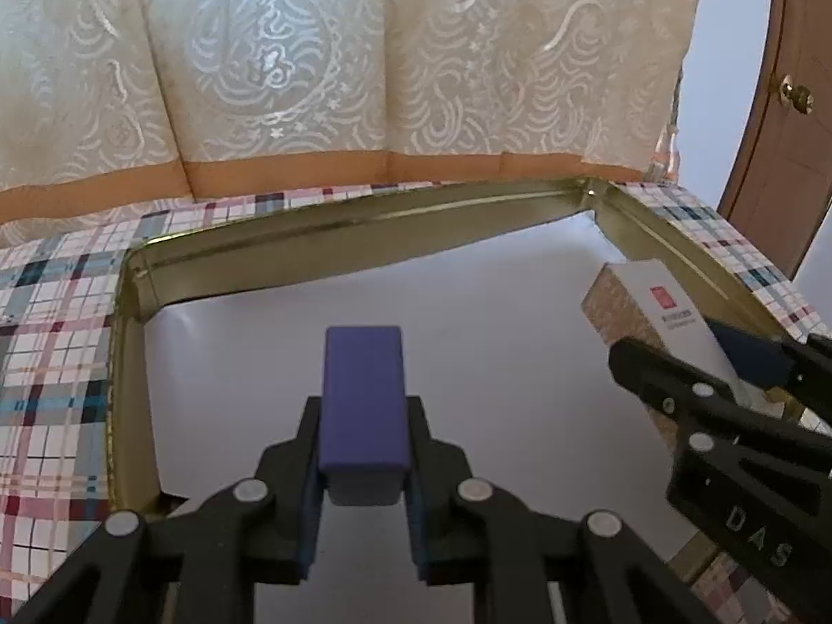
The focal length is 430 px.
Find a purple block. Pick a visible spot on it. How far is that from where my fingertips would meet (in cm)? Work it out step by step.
Where the fingertips would meet: at (362, 413), depth ≈ 13.1 cm
Purple block: at (365, 431), depth ≈ 8.9 cm
Ahead = object depth - fingertip depth = 8.9 - 13.1 = -4.2 cm
Right of the fingertips ≈ 0.1 cm
Down from the fingertips ≈ -0.7 cm
Straight-line distance = √(ahead² + right² + down²) = √((-4.2)² + 0.1² + (-0.7)²) = 4.3 cm
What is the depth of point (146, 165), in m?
0.259
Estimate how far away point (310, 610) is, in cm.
10.5
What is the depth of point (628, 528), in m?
0.061
